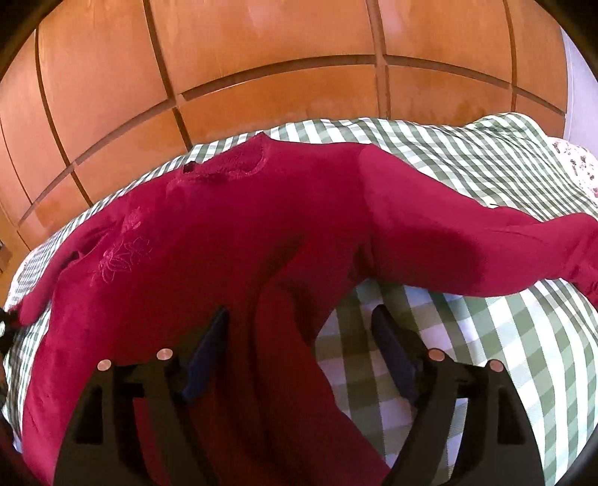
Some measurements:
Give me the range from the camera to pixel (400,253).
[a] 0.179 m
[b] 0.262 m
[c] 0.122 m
[c]
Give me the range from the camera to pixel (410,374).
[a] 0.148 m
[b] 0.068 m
[b]
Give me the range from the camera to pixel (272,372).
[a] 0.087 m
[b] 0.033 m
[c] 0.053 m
[a]
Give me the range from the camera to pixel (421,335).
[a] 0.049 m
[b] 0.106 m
[b]
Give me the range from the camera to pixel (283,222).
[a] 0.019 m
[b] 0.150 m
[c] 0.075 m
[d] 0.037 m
[b]
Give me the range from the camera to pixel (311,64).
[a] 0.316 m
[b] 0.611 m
[a]
